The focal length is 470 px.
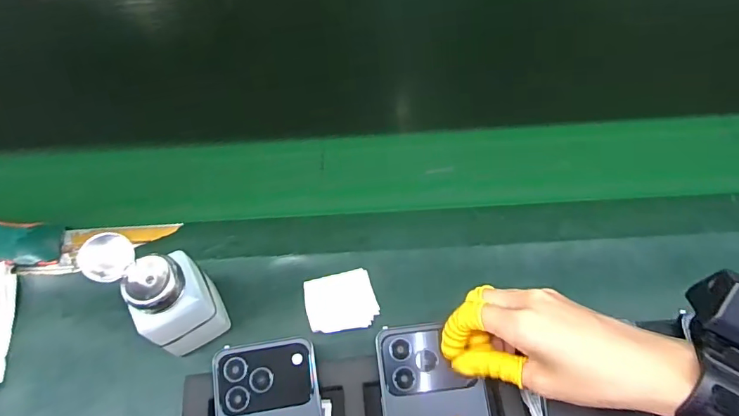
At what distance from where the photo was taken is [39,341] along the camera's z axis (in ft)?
1.330

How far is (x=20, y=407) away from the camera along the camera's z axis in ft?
1.259

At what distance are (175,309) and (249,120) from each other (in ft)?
1.054

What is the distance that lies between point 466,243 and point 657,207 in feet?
0.644

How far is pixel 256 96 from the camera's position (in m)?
0.602

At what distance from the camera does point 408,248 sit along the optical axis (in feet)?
1.450

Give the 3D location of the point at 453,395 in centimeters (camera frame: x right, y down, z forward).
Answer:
(6.1, 13.6, 34.6)

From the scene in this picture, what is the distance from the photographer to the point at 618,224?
0.458m

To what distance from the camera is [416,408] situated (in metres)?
0.343

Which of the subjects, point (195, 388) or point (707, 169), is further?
point (707, 169)

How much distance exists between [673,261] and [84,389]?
0.529 m

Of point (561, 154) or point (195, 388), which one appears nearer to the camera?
point (195, 388)

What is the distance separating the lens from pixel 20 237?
17.25 inches

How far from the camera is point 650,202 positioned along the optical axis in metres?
0.473

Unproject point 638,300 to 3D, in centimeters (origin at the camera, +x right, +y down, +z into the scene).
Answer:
(23.1, 8.0, 41.5)

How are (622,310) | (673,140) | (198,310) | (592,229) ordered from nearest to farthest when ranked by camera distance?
(198,310) < (622,310) < (592,229) < (673,140)

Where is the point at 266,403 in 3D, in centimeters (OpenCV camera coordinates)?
(-7.5, 14.2, 34.2)

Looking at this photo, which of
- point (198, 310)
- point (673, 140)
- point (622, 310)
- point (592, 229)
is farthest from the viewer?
point (673, 140)

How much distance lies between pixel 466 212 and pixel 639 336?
199mm

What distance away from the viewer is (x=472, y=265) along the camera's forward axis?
16.83 inches

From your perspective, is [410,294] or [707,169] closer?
[410,294]

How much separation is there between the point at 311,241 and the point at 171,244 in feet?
0.430
